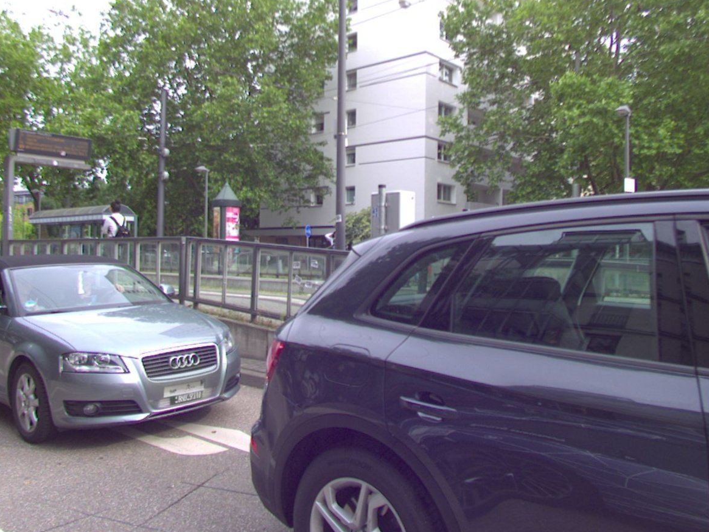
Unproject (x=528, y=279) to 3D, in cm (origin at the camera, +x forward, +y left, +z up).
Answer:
(216, -61, -5)

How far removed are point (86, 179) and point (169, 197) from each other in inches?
229

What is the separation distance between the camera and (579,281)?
182 centimetres

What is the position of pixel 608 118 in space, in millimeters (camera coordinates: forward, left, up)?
(27641, -11525, 6530)

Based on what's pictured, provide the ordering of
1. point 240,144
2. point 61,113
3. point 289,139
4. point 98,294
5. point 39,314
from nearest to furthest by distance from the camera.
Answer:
1. point 39,314
2. point 98,294
3. point 240,144
4. point 289,139
5. point 61,113

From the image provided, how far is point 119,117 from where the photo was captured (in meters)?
36.6

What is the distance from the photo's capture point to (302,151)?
142 feet

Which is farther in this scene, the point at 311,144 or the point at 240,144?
the point at 311,144

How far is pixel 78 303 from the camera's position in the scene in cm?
620

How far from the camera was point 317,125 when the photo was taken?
46.9m

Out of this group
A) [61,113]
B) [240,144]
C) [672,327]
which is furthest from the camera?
[61,113]

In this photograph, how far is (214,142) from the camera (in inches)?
1398

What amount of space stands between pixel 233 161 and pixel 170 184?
12287 millimetres

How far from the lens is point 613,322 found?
3256mm

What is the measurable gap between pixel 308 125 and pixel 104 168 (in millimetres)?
14534

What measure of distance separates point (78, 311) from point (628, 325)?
5269mm

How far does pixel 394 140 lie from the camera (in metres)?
41.6

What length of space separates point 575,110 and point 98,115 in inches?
1054

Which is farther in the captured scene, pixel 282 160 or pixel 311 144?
pixel 311 144

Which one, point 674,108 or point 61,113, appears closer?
point 674,108

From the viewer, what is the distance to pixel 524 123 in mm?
36980

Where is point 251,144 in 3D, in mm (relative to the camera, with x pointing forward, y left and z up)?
(36160, 6190, 7095)

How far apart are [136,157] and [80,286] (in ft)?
114
